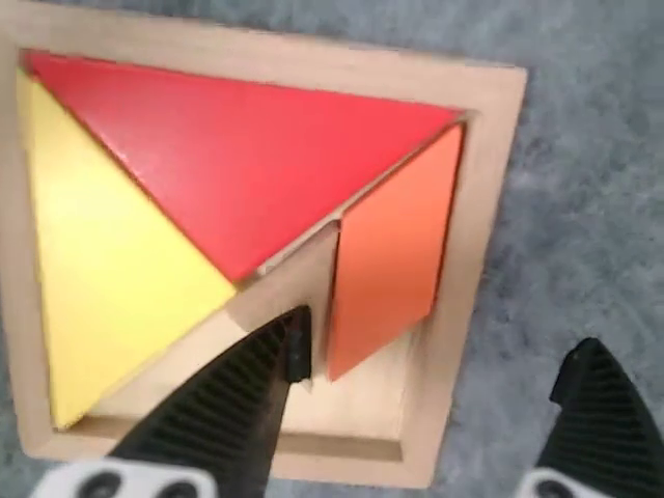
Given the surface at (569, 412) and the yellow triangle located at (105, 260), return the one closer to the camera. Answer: surface at (569, 412)
